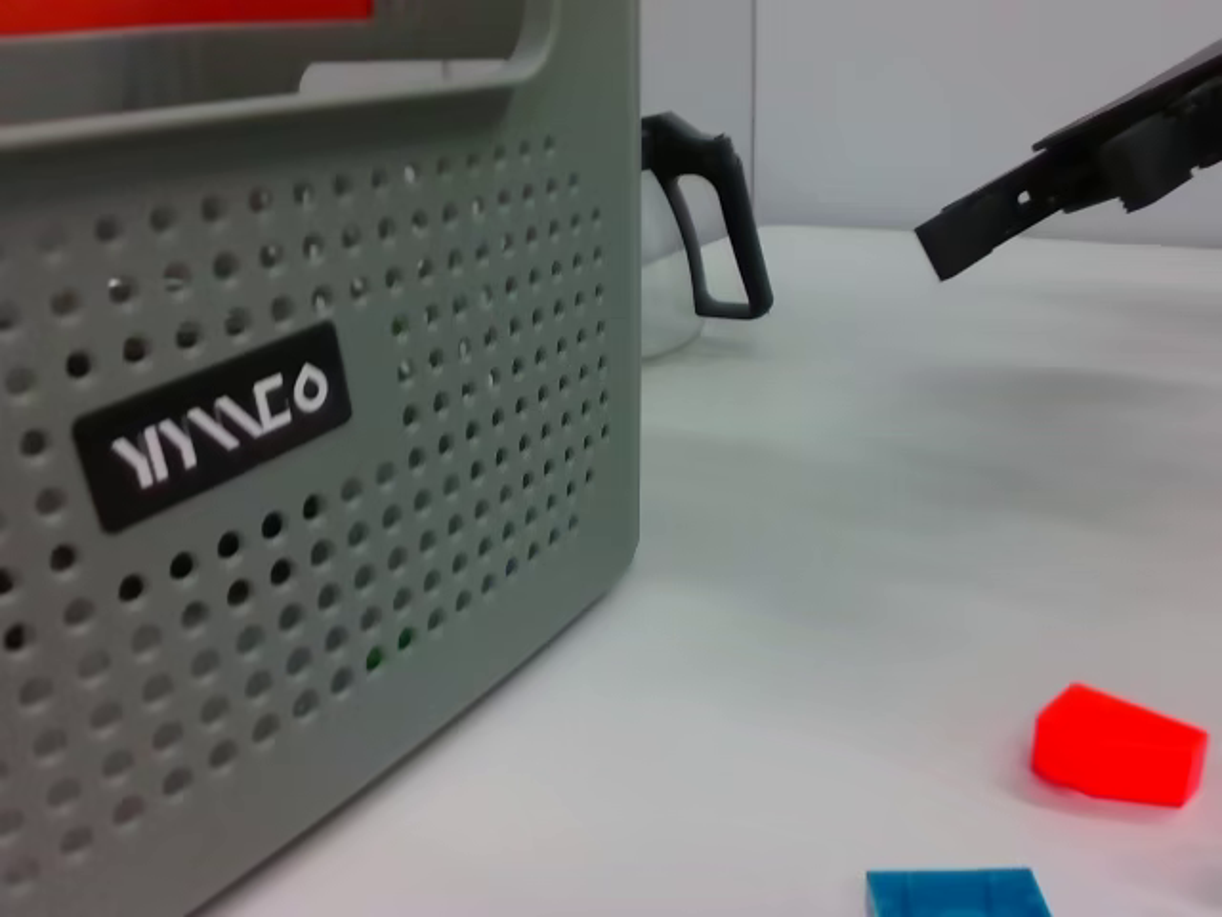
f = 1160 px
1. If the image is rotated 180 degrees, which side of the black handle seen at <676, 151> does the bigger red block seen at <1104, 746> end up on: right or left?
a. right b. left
b
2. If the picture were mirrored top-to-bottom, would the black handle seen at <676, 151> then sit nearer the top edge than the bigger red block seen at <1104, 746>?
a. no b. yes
a
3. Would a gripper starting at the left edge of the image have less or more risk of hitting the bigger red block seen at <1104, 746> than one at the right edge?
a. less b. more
a
